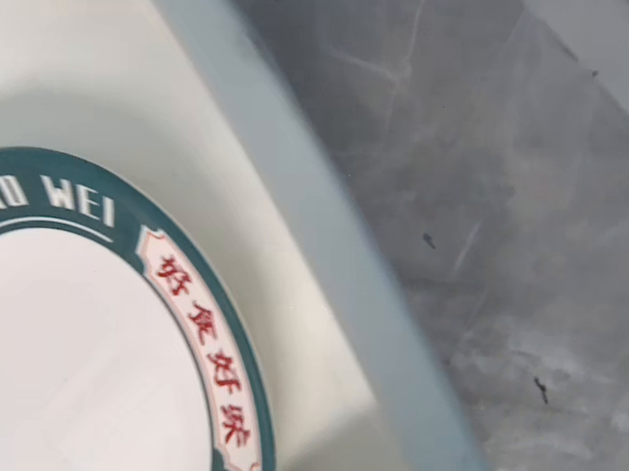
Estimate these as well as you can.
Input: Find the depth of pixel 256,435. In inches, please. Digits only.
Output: 6.1
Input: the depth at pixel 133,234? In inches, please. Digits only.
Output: 6.4
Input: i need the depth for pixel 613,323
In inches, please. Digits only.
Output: 6.1
